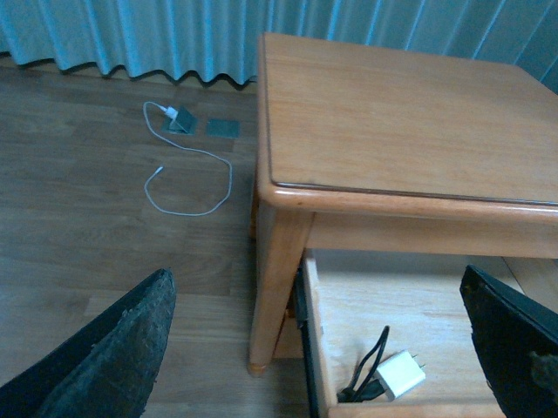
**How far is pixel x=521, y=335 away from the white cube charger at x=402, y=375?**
36.4 centimeters

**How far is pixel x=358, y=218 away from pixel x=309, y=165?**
7.4 centimeters

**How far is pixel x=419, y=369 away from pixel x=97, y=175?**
100.6 centimeters

